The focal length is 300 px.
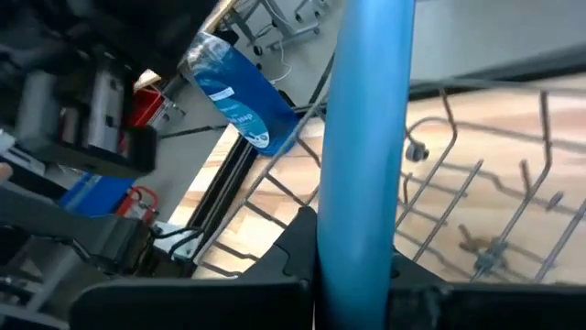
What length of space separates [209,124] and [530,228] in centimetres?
283.5

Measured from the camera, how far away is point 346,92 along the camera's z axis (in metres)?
0.06

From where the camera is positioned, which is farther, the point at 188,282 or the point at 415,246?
the point at 415,246

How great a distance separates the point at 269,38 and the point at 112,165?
3.49 m

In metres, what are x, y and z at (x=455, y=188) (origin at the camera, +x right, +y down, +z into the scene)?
(0.185, 0.026, 0.339)

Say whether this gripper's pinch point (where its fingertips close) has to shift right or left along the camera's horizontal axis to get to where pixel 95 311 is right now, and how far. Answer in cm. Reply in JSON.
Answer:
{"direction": "left", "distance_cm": 3.5}

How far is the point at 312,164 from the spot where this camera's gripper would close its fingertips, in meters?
0.40

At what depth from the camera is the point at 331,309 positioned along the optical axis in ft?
0.20

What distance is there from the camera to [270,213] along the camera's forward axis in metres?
0.49

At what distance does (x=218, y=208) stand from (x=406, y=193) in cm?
34.5

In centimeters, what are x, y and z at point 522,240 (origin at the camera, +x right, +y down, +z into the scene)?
(21.2, 7.0, 27.3)

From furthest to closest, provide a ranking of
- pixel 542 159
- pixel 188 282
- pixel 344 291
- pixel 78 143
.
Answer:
1. pixel 542 159
2. pixel 78 143
3. pixel 344 291
4. pixel 188 282

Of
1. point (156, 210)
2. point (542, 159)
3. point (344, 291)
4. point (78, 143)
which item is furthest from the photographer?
point (156, 210)

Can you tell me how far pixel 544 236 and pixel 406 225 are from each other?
0.12 metres

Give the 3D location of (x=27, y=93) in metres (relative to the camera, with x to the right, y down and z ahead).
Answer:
(-0.117, -0.032, 0.128)

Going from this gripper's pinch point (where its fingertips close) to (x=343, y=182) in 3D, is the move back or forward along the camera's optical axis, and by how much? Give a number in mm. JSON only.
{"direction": "back", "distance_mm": 47}

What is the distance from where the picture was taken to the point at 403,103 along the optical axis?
61 mm

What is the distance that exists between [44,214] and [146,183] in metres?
2.73

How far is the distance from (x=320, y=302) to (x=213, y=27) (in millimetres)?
2270

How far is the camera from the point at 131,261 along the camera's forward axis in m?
0.42

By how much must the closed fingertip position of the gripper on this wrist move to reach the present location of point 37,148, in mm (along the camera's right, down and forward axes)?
(-114, -26, 9)

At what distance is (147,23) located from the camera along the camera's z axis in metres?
0.15

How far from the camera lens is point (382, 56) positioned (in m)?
0.06

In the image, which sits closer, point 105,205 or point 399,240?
point 399,240

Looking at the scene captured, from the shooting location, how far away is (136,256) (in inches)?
17.04

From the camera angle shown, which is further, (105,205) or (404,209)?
(105,205)

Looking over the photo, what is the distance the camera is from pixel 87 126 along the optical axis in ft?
0.44
